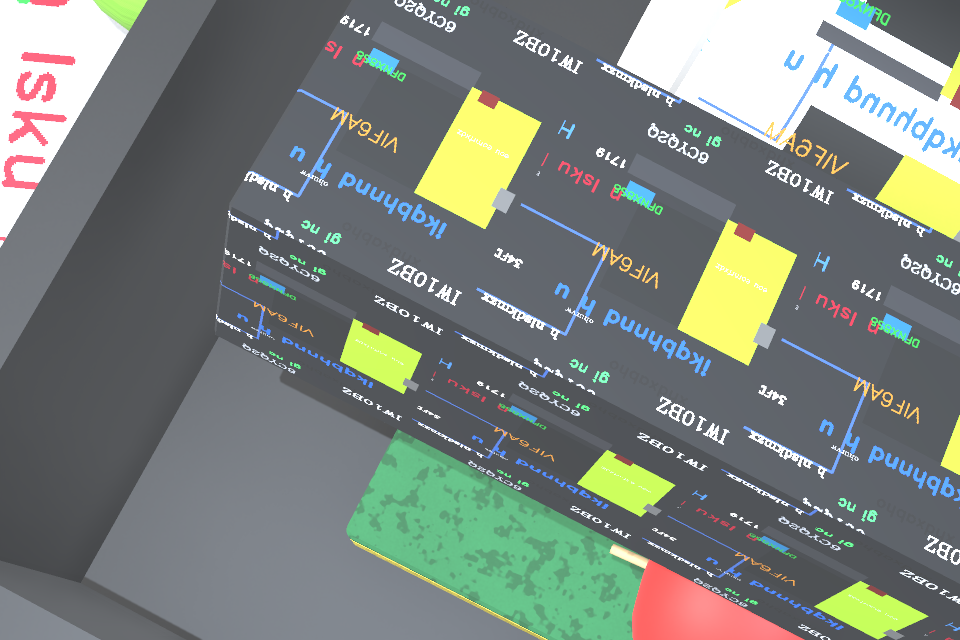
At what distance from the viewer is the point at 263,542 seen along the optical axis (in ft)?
1.703

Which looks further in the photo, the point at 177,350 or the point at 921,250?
the point at 177,350

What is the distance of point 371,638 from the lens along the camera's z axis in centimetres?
51.4

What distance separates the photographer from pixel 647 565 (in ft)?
1.386

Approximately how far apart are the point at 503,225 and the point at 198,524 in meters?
0.223

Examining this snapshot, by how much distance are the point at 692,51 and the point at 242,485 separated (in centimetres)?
18.7

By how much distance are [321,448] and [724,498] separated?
21.0 centimetres

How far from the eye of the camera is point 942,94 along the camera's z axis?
0.436 metres

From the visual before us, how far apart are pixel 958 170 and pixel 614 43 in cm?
14.6

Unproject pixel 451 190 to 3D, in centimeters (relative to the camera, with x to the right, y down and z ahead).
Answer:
(-0.5, -2.4, 33.1)

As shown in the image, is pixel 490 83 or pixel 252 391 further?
pixel 252 391

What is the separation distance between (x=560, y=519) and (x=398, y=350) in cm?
16.1

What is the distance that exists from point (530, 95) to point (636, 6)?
0.224 m

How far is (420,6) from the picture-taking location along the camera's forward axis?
34.3 cm

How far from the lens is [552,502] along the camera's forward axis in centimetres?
38.2

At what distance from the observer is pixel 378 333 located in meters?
0.343

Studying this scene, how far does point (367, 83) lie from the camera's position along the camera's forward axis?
33.5cm

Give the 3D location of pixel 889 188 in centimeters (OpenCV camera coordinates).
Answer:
(10.2, -3.3, 44.2)

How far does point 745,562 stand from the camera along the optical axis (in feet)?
1.185

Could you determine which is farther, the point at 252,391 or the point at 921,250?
the point at 252,391

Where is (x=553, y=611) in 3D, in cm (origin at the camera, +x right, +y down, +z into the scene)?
(2.0, 8.0, 48.9)

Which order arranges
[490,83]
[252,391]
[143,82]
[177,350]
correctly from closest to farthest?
1. [490,83]
2. [143,82]
3. [177,350]
4. [252,391]

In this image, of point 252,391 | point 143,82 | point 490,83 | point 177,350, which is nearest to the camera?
point 490,83
